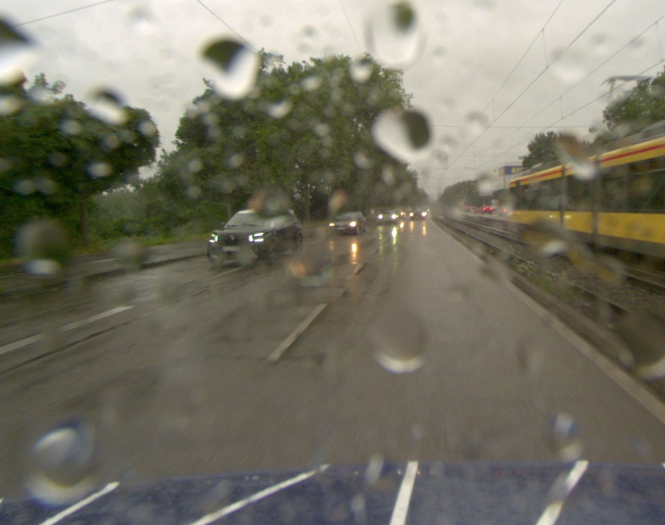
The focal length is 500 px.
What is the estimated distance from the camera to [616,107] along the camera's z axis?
138 ft

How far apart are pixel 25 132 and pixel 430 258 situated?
12.2 meters

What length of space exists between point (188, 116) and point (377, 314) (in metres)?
51.0

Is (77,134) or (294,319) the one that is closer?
(294,319)

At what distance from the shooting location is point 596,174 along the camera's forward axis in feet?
45.5

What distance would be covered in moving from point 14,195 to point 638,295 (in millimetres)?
17264

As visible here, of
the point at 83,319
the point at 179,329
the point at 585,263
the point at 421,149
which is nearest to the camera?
the point at 179,329

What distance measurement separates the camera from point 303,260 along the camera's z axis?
1642 centimetres

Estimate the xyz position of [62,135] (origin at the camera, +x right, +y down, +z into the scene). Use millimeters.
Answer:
(-7669, -3804, 15936)

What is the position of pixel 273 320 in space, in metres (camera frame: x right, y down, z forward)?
(-0.79, 0.85, 7.96)

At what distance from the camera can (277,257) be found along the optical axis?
15.0m

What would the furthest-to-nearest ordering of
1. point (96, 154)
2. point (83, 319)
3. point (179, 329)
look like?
point (96, 154) → point (83, 319) → point (179, 329)

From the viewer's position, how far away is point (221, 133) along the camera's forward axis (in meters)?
47.7

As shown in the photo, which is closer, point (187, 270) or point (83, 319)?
point (83, 319)

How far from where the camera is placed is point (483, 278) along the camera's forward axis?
36.2ft

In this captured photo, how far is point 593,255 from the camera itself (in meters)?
15.6

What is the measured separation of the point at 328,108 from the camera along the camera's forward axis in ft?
123

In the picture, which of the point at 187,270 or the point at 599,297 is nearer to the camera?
the point at 599,297

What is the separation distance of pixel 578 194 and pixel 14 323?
15.0 metres

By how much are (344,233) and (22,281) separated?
60.0 ft

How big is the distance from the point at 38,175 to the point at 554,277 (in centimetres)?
1569

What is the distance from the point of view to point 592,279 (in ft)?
36.4

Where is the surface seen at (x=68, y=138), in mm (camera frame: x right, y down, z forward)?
(-7703, -3832, 16322)
